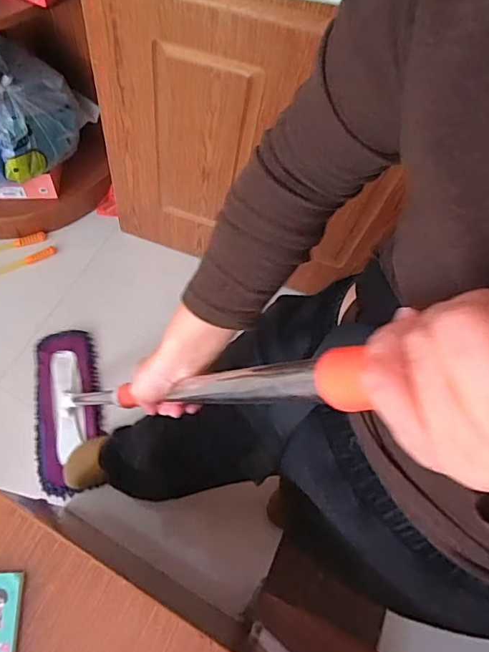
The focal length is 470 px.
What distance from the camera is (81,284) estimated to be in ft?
4.593

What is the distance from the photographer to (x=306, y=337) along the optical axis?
0.460 metres

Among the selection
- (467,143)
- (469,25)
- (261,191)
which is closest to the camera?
(469,25)

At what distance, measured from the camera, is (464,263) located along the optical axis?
223mm

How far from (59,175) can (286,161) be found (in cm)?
117.3

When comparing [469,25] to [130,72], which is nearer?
[469,25]

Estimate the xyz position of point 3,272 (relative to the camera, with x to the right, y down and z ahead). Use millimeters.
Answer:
(-728, -170, 1321)

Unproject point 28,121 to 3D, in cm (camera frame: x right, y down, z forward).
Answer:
(-54.2, -51.6, 105.3)

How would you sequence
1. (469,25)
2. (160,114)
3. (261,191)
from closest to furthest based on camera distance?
(469,25)
(261,191)
(160,114)

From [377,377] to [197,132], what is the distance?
92.9 centimetres

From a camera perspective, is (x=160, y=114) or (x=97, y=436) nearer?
(x=160, y=114)

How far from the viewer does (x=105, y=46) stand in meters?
0.837

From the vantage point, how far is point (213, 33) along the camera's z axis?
2.455 feet

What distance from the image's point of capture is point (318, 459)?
1.357 feet

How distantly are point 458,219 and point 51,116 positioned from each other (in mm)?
1183

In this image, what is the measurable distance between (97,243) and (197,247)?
0.341m

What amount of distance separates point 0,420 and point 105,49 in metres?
0.916

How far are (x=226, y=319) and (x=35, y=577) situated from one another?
0.913 feet

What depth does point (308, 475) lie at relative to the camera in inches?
17.73

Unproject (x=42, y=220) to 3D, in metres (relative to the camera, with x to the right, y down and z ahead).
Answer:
(-0.630, -0.336, 1.352)

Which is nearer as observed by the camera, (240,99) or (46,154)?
(240,99)

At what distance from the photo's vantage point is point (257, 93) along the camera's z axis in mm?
843

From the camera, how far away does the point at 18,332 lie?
1.307 m
